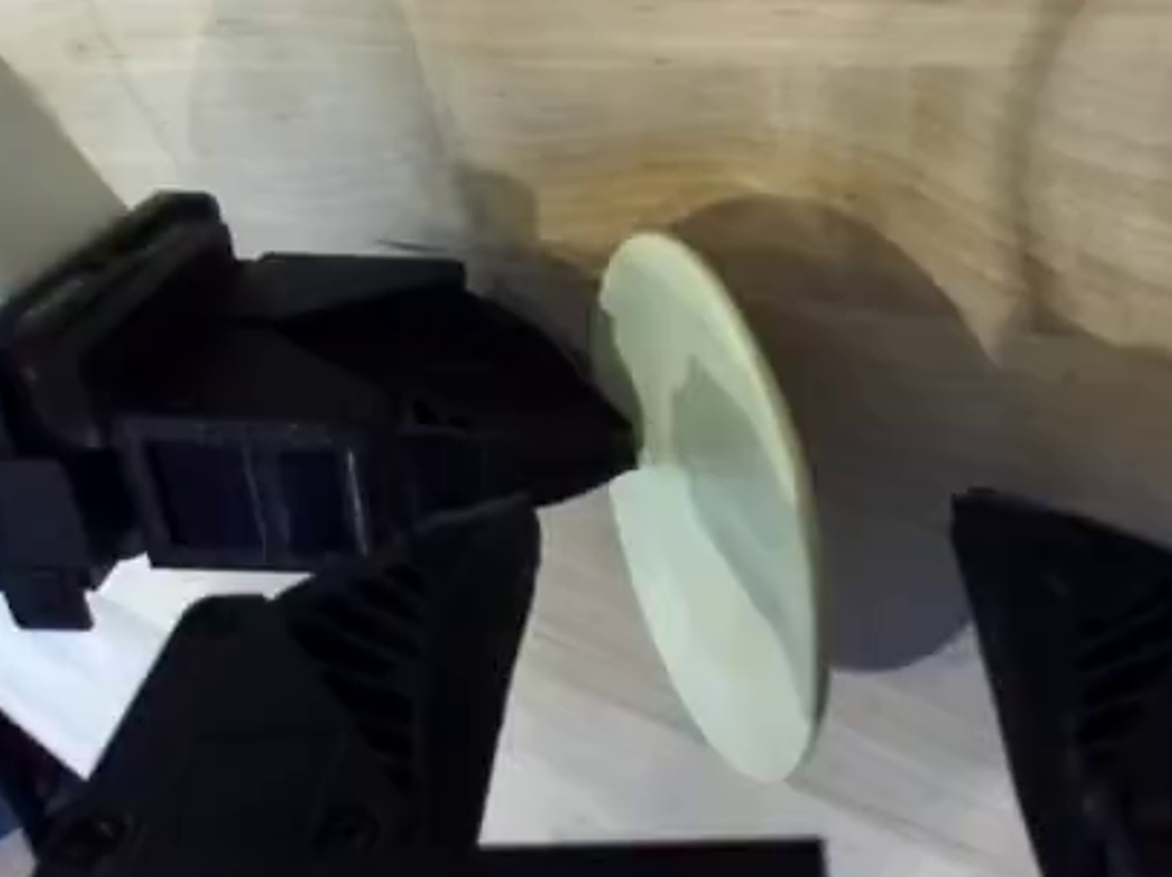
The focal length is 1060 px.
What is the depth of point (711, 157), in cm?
21.9
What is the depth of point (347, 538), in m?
0.218
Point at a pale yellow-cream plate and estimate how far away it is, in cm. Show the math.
Position in the image: (714, 503)
Edges: (664, 239), (763, 778)
Size in the image = √((763 − 664)² + (778 − 239)²) = 548 px
Actual size ≈ 11.0 cm
Depth = focal length × actual size / size in the image = 1060 × 11.0 / 548 = 21.3 cm
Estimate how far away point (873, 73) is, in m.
0.191
